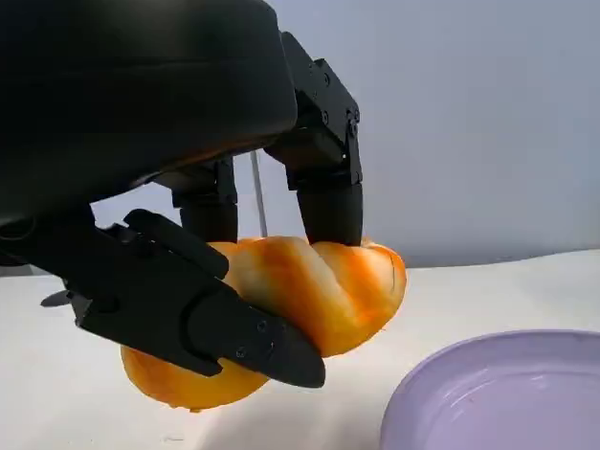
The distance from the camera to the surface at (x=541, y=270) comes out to 0.389m.
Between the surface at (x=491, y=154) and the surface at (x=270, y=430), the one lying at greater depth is the surface at (x=491, y=154).
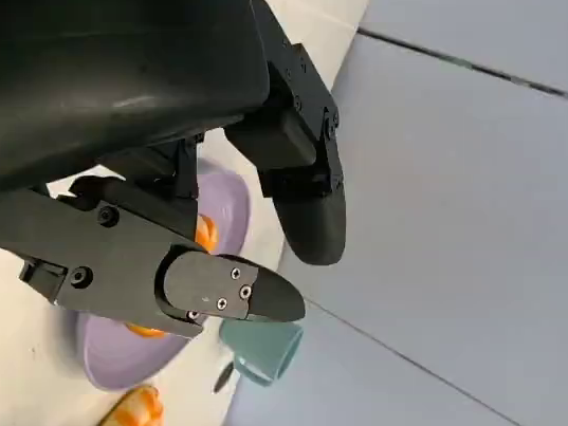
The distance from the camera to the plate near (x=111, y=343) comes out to 0.334m.
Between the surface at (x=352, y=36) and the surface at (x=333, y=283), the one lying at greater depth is the surface at (x=333, y=283).
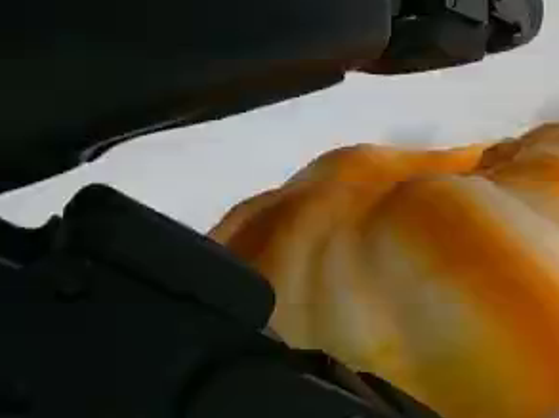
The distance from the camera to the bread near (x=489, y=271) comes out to 0.126m.
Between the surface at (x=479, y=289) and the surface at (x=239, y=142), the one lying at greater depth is the surface at (x=239, y=142).
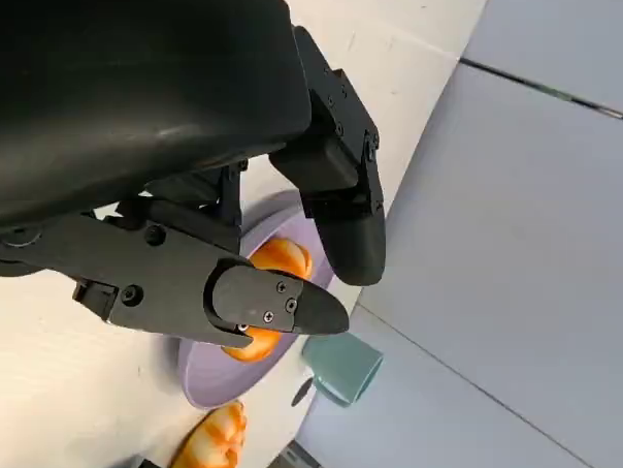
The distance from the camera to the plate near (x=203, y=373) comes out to 0.346m.
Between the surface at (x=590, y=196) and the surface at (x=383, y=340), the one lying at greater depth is the surface at (x=383, y=340).
